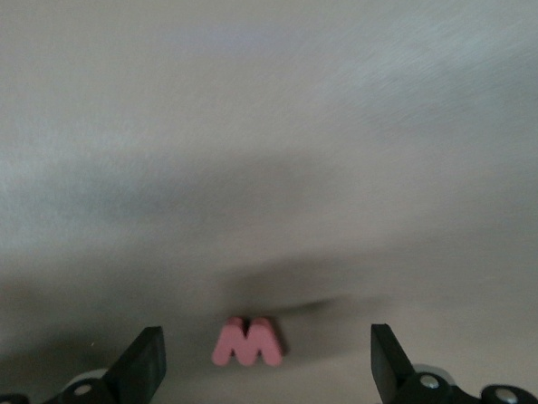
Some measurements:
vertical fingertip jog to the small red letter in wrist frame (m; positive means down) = 0.012
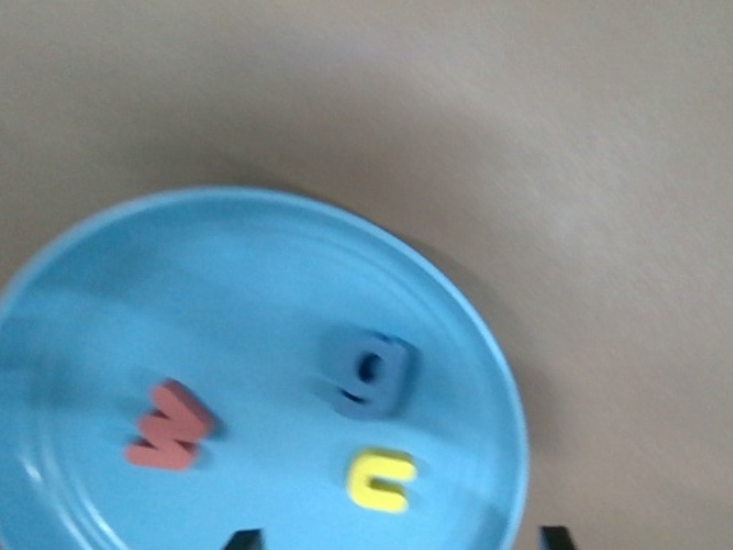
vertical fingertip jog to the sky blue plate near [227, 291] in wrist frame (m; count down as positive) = -0.068
